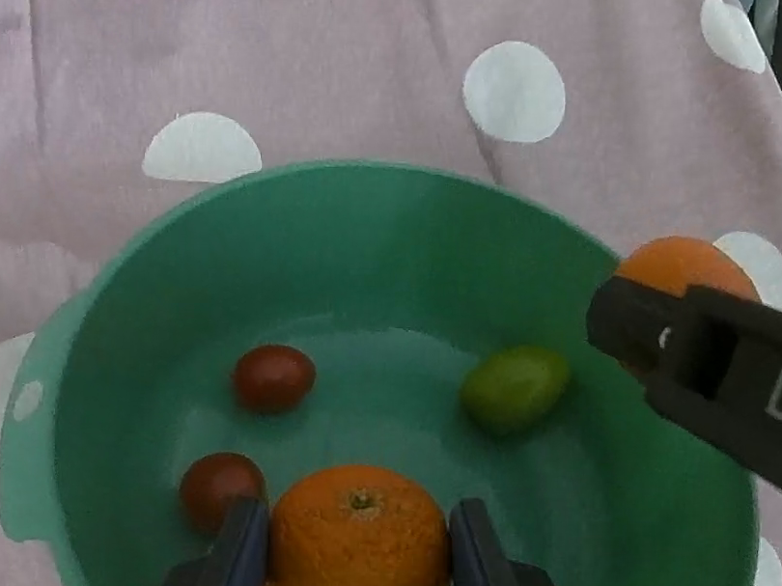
[request] Would a person carrying the red tomato seen at (269,377) over to the green bowl seen at (393,273) have to move it toward the right or the left side of the photo? Return JSON.
[reply] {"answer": "right"}
[request] The red tomato seen at (269,377) doesn't move. Which direction in the frame, up or down, does the green bowl seen at (393,273) have to travel to reach it? Return JSON.
[reply] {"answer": "down"}
[request] Is the red tomato seen at (269,377) too wide for the jaws at an opening of 1 centimeter? Return JSON.
[reply] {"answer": true}
